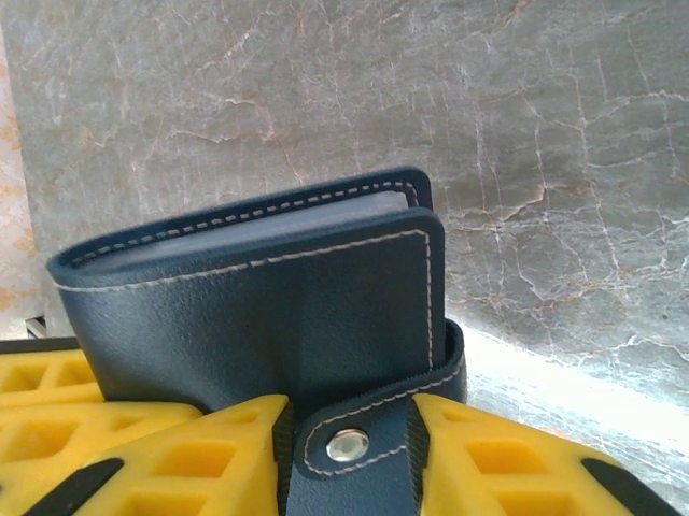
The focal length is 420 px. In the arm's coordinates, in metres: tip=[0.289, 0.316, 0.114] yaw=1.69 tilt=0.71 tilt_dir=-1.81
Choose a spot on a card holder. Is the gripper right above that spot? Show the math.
Card holder: at (258, 312)
Where the gripper would land: (350, 412)
Gap right in the image ~ -0.010 m
Gap up in the image ~ 0.026 m
Image right, in the arm's axes = (cos(yaw), sin(yaw)) = (cos(1.69), sin(1.69)) = (-0.119, 0.993)
Image up, in the arm's axes = (-sin(yaw), cos(yaw)) = (-0.993, -0.119)
Move = gap right * image right + gap up * image up = -0.010 * (-0.119, 0.993) + 0.026 * (-0.993, -0.119) = (-0.025, -0.013) m
Target = tip + move = (0.289, 0.316) + (-0.025, -0.013) = (0.264, 0.303) m
Distance to move = sqrt((-0.025)**2 + (-0.013)**2) = 0.028 m
Lined up (within 0.02 m)? 0.028 >= 0.02, so no
